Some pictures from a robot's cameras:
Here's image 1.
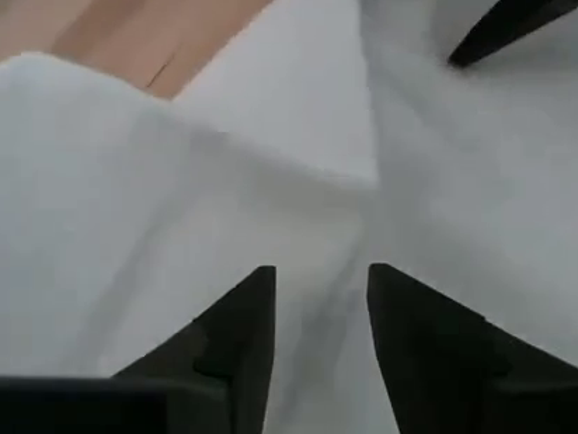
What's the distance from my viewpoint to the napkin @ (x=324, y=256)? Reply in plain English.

Around 14.5 centimetres.

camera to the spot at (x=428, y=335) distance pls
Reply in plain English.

Estimated at 7.3 centimetres.

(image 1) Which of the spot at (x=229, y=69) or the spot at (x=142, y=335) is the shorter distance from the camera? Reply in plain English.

The spot at (x=142, y=335) is closer to the camera.

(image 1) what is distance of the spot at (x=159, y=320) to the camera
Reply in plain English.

Close to 13.5 centimetres.

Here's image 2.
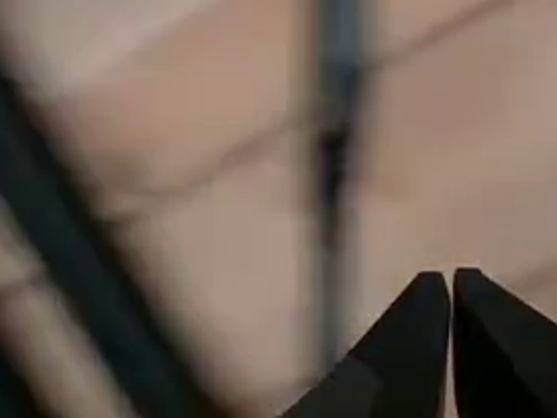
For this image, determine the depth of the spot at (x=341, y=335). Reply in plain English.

Maybe 22.1 centimetres.

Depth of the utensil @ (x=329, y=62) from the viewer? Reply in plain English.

Depth: 20.7 centimetres.

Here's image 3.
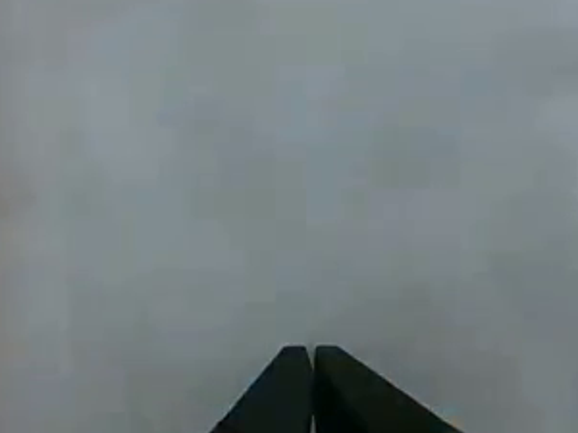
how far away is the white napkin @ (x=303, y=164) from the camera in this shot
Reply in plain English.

Its depth is about 11.8 centimetres.

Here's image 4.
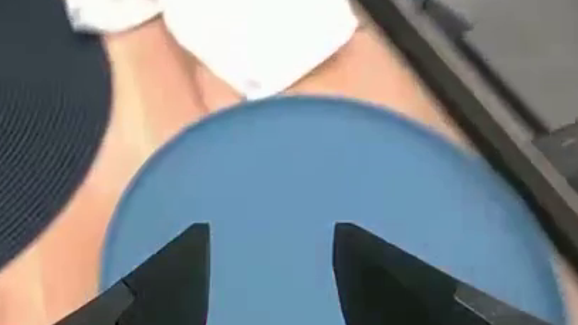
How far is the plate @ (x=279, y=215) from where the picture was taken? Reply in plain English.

Estimated at 31.0 centimetres.

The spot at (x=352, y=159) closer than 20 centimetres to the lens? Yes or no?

No.

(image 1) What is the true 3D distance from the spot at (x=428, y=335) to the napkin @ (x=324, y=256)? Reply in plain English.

Around 7.3 centimetres, point to point.

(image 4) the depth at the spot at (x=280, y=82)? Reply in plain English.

Depth: 38.0 centimetres.

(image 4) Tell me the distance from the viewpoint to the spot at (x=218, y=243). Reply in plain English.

Estimated at 29.1 centimetres.

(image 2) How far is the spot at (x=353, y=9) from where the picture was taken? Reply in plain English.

Somewhere near 20.1 centimetres.

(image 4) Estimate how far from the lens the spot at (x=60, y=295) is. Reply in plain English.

Roughly 25.7 centimetres.

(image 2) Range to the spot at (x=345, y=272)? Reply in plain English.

Its depth is about 21.7 centimetres.

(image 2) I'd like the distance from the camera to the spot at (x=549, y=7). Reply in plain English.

18.4 centimetres or so.

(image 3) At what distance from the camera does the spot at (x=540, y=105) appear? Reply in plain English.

I'd say 11.6 centimetres.

